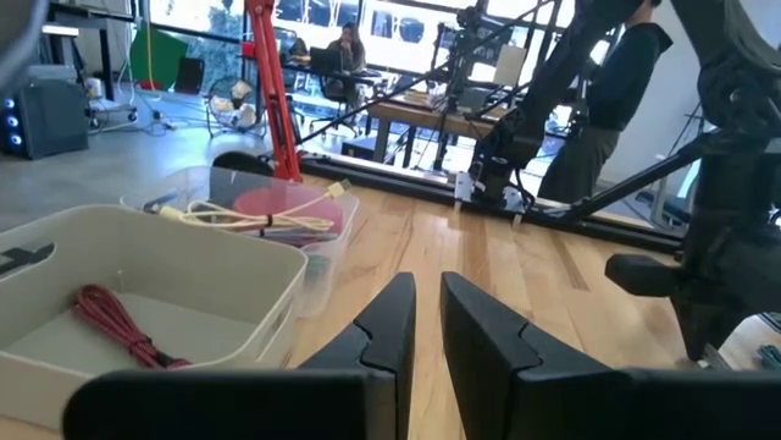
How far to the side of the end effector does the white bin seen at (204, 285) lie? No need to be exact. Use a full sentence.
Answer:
The off-center distance of the white bin seen at (204, 285) from the gripper centerline is 0.17 metres left.
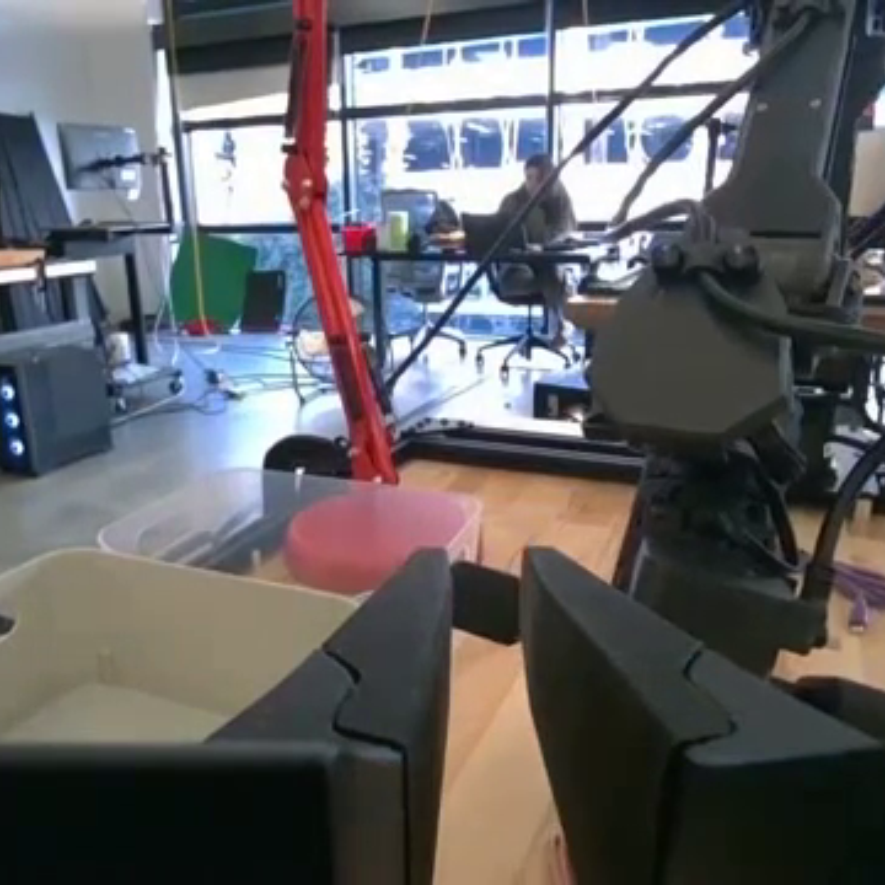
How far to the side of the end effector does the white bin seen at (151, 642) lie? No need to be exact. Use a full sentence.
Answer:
The off-center distance of the white bin seen at (151, 642) from the gripper centerline is 0.15 metres left.
